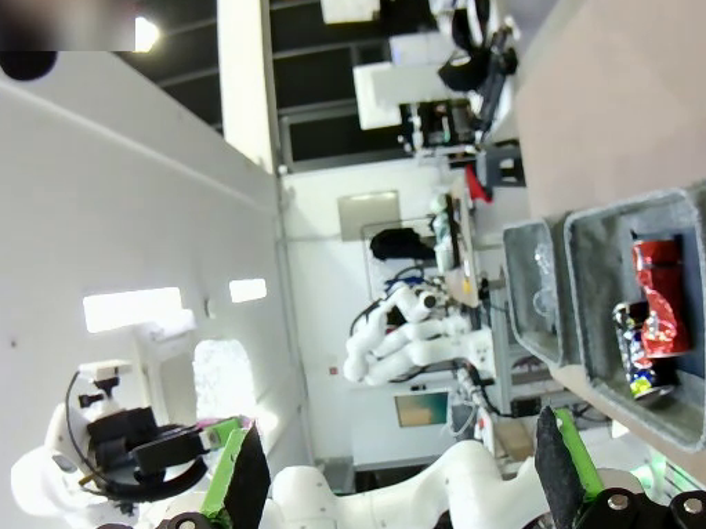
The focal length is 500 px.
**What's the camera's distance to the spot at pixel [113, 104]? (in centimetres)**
267.8 cm

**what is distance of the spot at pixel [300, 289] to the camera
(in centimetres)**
593.1 cm

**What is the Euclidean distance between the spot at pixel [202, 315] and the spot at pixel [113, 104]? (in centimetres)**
160.6 cm

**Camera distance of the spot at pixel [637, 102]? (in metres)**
0.501 m

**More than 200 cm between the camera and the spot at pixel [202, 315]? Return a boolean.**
True

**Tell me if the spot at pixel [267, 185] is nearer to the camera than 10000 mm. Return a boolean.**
True

